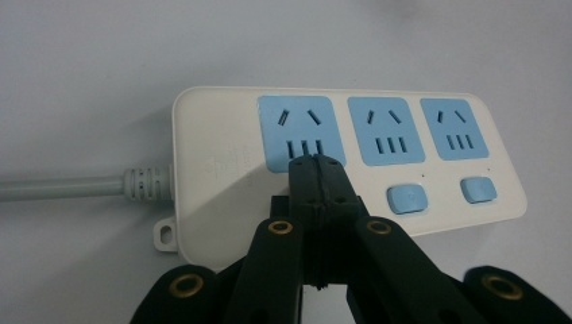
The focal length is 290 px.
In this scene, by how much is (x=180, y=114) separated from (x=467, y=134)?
13.9 cm

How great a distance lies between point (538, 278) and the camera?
0.17 m

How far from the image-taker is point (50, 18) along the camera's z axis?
0.14 meters

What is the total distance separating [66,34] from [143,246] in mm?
110

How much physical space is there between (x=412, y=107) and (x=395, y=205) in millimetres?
54

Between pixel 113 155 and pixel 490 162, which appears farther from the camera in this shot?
pixel 490 162

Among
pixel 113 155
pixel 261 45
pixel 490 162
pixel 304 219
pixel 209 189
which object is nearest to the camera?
pixel 304 219

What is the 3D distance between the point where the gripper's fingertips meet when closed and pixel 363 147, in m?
0.03

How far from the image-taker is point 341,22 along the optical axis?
0.20 metres

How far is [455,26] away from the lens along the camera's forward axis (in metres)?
0.23

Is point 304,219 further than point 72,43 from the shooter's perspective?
No

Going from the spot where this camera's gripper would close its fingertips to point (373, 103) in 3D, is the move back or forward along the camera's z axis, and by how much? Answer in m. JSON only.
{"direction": "forward", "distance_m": 0.025}

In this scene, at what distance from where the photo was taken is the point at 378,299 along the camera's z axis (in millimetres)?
64

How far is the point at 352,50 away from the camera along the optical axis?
19.1cm

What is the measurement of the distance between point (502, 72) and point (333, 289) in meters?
0.22

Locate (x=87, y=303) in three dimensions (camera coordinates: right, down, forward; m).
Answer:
(-0.074, 0.052, 0.107)

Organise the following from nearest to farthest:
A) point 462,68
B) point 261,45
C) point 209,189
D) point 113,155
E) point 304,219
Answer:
point 304,219, point 209,189, point 113,155, point 261,45, point 462,68

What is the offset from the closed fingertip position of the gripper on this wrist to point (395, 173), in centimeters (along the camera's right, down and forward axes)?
(3.8, -0.3, 1.5)

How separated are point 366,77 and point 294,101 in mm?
81

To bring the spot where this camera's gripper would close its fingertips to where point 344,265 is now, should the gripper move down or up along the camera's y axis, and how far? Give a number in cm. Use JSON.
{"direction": "down", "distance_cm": 2.1}

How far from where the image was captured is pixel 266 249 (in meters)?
0.07

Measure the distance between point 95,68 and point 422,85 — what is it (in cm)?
19.3

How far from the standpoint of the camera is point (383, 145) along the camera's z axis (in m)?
0.13

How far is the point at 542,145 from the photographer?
8.33 inches

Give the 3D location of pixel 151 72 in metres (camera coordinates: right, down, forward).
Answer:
(-0.067, -0.045, 0.146)

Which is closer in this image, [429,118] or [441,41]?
[429,118]

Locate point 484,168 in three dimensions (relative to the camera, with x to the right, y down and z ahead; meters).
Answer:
(0.099, 0.003, 0.145)
